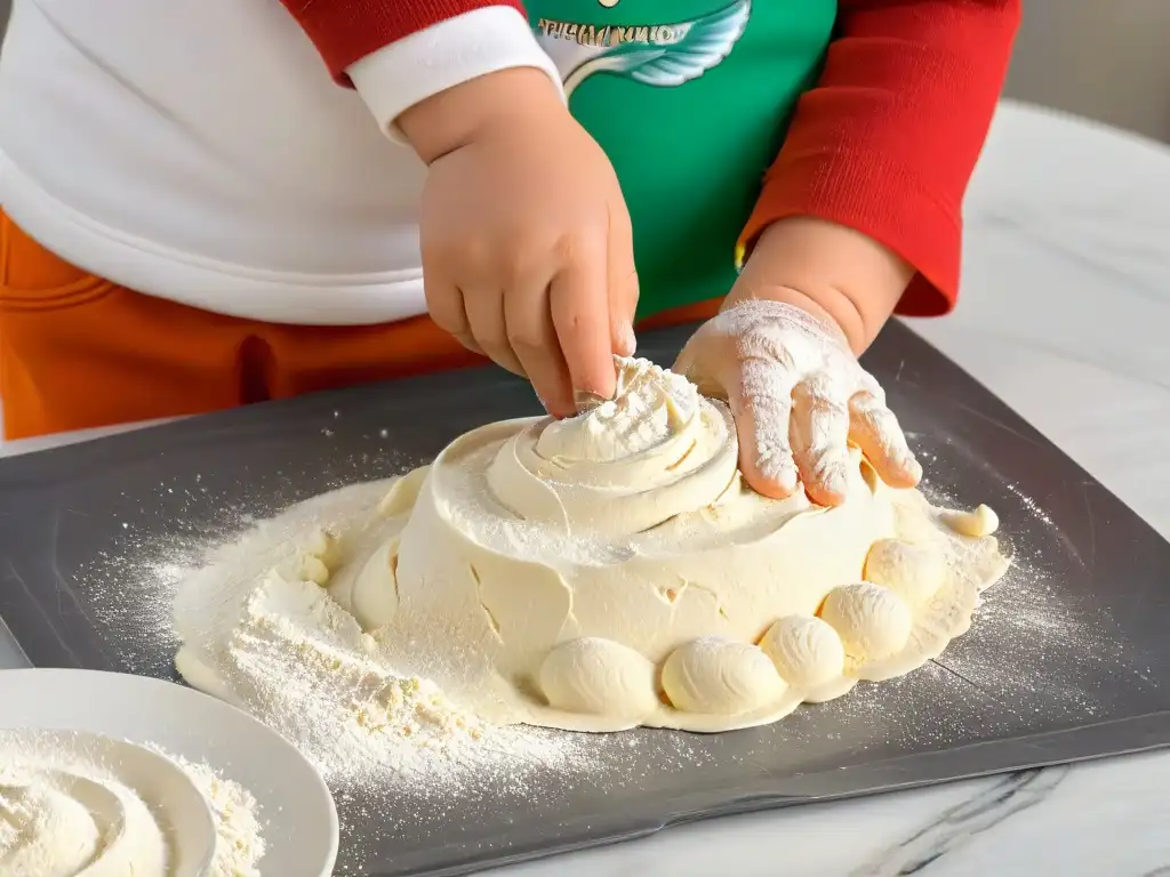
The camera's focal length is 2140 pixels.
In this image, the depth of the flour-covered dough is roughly 71.9 cm.
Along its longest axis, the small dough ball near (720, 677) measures 4.0 cm.
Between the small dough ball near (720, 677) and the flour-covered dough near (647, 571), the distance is 4.3 cm.
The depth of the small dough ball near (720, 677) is 70.7 cm.
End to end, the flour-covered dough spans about 28.0 cm.
